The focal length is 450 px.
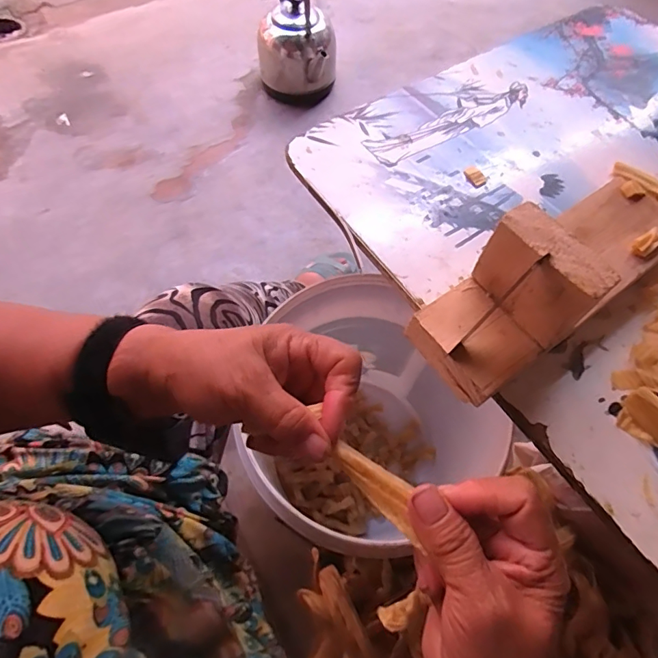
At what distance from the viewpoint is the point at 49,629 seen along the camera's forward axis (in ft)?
0.717

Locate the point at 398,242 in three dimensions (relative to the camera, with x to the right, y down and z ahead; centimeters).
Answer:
(6.7, -8.4, 43.2)

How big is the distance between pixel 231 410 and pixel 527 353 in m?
0.226

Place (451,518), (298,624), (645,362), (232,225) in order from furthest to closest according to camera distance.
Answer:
1. (232,225)
2. (298,624)
3. (645,362)
4. (451,518)

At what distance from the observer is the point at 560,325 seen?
0.316 meters

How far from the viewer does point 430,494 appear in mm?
233

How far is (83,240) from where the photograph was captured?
40.91 inches

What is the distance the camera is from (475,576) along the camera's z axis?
0.215 metres

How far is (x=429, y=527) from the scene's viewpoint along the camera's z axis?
23.0cm

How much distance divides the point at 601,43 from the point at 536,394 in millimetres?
540

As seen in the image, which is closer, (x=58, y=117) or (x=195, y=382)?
(x=195, y=382)

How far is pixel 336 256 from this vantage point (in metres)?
1.013

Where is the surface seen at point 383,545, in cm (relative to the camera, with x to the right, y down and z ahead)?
(5.2, 20.6, 44.4)

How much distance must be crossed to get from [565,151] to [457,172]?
0.428 feet

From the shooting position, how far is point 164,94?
127.4 centimetres

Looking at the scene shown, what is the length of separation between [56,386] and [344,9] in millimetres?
1658

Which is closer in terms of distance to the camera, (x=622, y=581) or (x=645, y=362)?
(x=645, y=362)

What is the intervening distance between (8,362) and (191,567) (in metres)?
0.197

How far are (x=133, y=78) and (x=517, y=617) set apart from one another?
1.515 m

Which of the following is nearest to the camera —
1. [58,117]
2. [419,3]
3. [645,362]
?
[645,362]

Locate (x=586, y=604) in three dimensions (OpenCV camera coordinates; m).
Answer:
(0.307, 0.328, 0.553)

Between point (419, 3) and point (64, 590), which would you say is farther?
point (419, 3)

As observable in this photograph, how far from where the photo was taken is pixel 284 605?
72.0 cm
